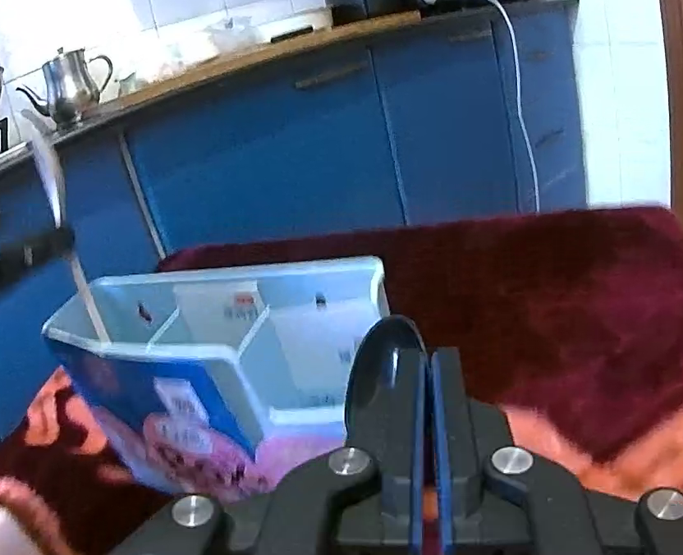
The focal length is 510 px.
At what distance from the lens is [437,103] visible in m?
0.978

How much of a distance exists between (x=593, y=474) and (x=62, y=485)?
1.113 ft

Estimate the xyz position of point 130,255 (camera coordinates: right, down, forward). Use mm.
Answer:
(-307, -26, 687)

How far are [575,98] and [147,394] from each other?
4.772 feet

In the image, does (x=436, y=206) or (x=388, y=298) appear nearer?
(x=388, y=298)

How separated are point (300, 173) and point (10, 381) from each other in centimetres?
57.3

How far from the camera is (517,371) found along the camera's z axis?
11.51 inches

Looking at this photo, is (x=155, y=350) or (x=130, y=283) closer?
(x=155, y=350)

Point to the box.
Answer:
[258,347]

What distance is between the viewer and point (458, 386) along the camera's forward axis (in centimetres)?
10.2

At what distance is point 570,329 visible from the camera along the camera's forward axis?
0.308 metres

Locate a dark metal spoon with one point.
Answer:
(385, 364)

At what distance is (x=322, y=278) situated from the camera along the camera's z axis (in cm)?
24.1

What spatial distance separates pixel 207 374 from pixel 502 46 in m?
1.120

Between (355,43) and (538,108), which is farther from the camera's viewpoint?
(538,108)

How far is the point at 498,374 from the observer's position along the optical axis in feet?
0.972

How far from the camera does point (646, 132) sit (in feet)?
3.954

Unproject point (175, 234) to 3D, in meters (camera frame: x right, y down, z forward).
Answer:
(-0.250, -0.060, 0.723)

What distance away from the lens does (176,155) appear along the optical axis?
2.272 feet
